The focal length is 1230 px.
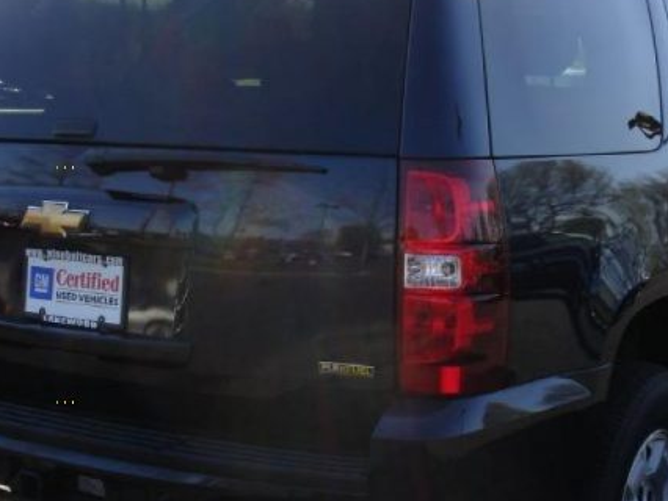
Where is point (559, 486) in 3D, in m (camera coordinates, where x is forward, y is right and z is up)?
(2.92, 0.54, -0.57)

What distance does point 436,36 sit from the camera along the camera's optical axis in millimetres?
2706

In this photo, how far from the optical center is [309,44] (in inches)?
110

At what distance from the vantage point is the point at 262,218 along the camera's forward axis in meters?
2.71

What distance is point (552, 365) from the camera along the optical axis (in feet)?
9.21

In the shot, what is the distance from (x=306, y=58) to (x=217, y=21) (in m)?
0.27

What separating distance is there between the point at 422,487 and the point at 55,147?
1.22 meters

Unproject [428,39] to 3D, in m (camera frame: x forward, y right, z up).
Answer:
(2.70, 0.21, 0.46)

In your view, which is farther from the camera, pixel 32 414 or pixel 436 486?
pixel 32 414

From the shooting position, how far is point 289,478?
2.62 m

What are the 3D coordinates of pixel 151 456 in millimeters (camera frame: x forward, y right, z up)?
(2758, -412, -465)

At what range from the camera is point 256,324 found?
107 inches

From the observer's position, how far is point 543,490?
2.85 m

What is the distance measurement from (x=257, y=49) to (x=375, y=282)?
636 millimetres

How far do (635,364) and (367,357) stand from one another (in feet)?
3.28

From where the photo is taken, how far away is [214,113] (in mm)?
2819

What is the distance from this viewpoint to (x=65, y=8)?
127 inches

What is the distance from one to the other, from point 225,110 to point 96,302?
0.55m

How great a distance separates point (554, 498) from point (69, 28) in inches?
66.4
